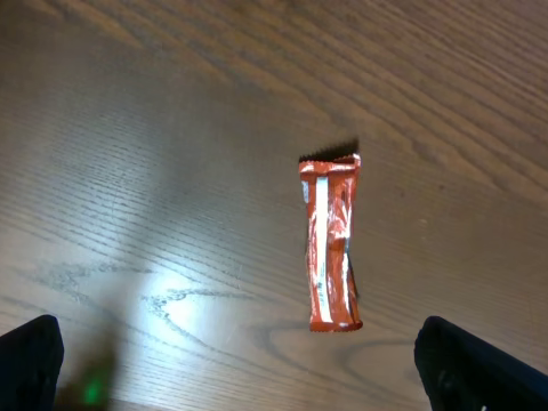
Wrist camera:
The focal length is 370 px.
Along the approach vector, what's the offset from the TCP to the orange packet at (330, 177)?
(A) 0.223 m
(B) 0.358 m
(C) 0.087 m
(D) 0.139 m
Answer:
A
how far sideways is the orange packet from the tool tip
(A) 0.079 m to the right
(B) 0.079 m to the left
Answer:
A
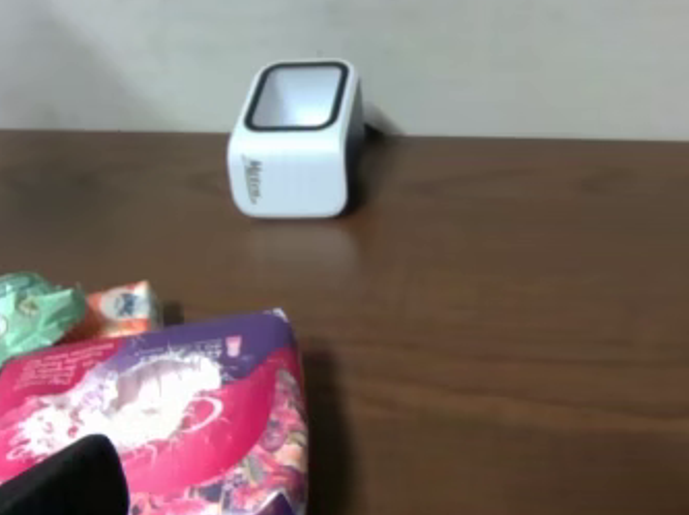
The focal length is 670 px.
Along the approach vector, what's the offset from the TCP to the packet at (185, 391)?
(A) 0.142 m
(B) 0.258 m
(C) 0.468 m
Answer:
A
how far sideways is the packet at (185, 391) from the tool tip
(A) 0.102 m to the right
(B) 0.102 m to the left
Answer:
B
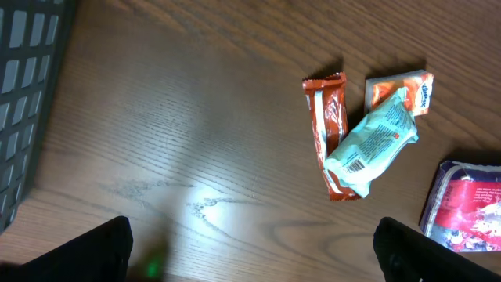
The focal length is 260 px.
Along the approach vector, what's the offset from the TCP to the pale green packet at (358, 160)?
(A) 0.181 m
(B) 0.265 m
(C) 0.084 m
(D) 0.123 m
Answer:
A
how far sideways is the pale green packet from the tool tip
(A) 0.122 m to the left
(B) 0.122 m to the right
Answer:
B
